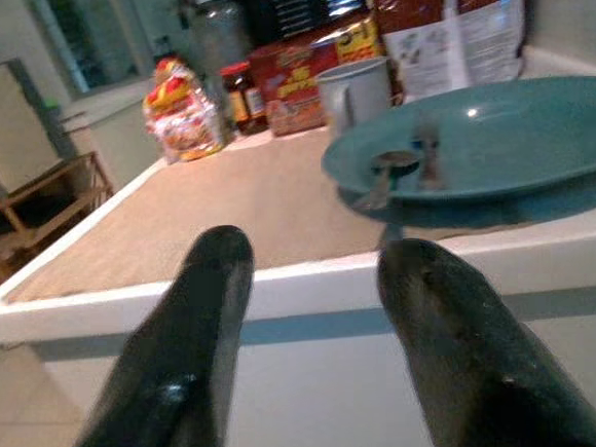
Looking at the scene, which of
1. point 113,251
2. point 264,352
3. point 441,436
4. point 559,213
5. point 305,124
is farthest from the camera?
point 305,124

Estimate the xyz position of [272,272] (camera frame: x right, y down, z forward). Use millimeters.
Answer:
(-17, 32, 273)

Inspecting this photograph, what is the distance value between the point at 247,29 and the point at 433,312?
68.9 cm

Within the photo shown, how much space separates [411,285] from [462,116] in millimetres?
351

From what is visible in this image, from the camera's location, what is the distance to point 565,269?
0.761 feet

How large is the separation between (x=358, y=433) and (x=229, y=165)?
33.7 centimetres

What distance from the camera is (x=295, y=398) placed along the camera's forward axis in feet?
1.088

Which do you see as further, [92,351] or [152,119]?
[152,119]

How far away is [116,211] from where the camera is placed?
509 millimetres

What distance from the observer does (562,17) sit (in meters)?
0.411

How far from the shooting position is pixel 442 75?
0.502 metres

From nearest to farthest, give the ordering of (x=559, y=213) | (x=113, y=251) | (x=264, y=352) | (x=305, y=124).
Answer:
(x=559, y=213), (x=264, y=352), (x=113, y=251), (x=305, y=124)

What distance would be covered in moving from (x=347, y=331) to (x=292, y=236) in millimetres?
78

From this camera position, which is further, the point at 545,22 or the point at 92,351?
the point at 545,22

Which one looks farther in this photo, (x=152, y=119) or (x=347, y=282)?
(x=152, y=119)

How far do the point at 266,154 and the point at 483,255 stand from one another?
13.44 inches

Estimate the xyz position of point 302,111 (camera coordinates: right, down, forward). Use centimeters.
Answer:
(0.6, -15.4, 57.1)

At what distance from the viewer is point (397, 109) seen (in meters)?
0.415

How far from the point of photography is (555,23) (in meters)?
0.427

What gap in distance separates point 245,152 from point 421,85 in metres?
0.242

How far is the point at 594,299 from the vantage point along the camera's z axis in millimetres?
239

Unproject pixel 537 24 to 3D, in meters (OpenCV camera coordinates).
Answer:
(0.267, -0.222, 0.467)

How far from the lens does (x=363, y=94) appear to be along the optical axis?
43.2cm
